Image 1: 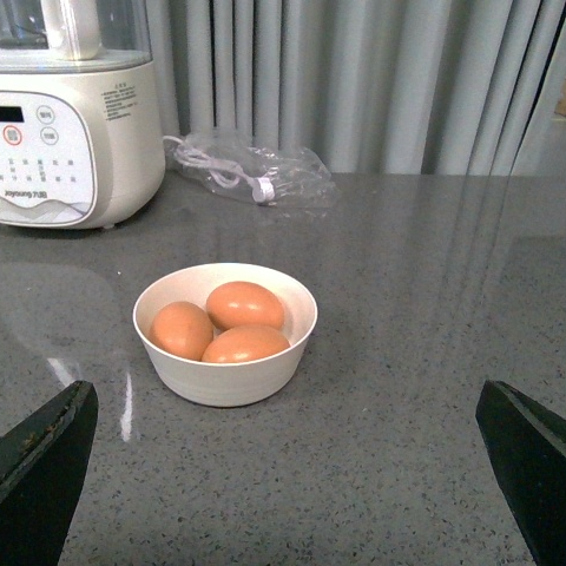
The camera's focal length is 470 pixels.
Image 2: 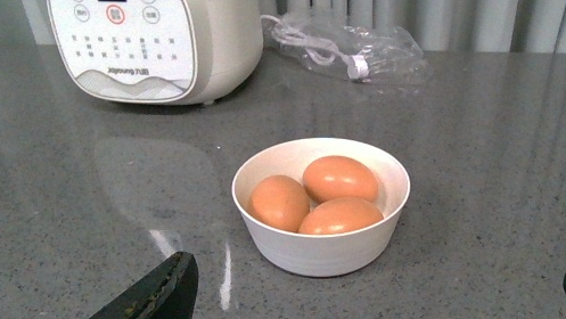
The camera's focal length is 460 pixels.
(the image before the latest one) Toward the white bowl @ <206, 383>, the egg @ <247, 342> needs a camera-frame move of 2.4cm to the left, 2.3cm down and 0.6cm back.
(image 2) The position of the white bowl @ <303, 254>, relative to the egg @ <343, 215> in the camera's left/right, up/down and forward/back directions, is 2.4cm to the left, 2.3cm down and 0.6cm back.
